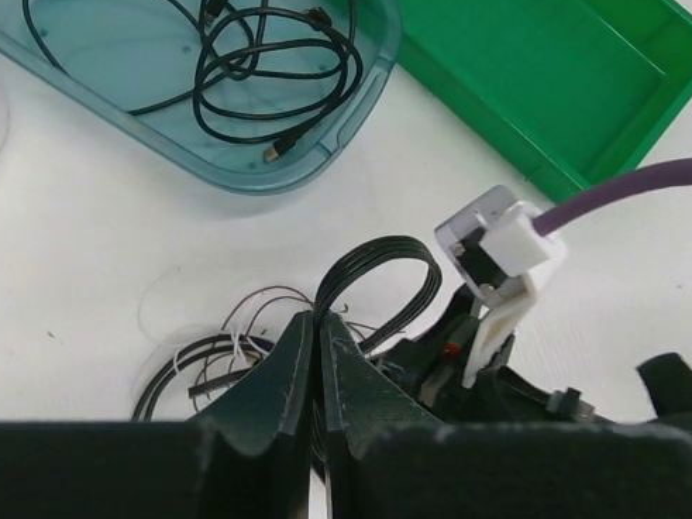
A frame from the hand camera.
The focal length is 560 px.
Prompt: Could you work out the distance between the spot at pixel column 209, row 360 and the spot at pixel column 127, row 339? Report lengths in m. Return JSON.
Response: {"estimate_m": 0.070}

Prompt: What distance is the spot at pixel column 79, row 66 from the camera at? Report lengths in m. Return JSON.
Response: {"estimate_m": 0.503}

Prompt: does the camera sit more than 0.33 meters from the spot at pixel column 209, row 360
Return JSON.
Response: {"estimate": true}

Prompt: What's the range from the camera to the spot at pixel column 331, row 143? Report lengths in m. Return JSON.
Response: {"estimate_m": 0.441}

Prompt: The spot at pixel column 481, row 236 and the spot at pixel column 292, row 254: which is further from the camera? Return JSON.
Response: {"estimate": "spot at pixel column 292, row 254"}

